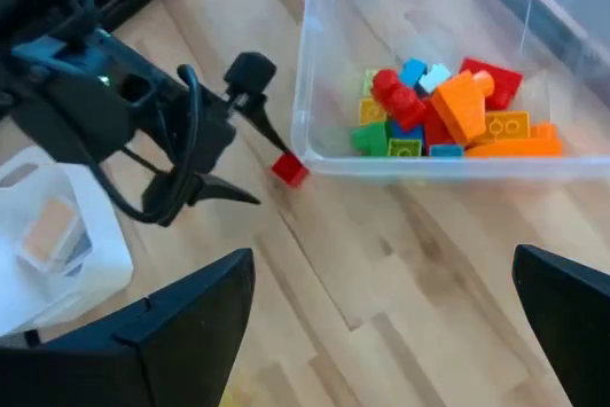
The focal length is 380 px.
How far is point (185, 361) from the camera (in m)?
0.07
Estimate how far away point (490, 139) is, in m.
0.39
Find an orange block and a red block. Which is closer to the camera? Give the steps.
Orange block: at (458, 99), depth ≈ 36.6 cm
Red block: at (289, 170), depth ≈ 43.0 cm
Comparison: 36.6 < 43.0
Answer: orange block
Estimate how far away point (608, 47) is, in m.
0.40
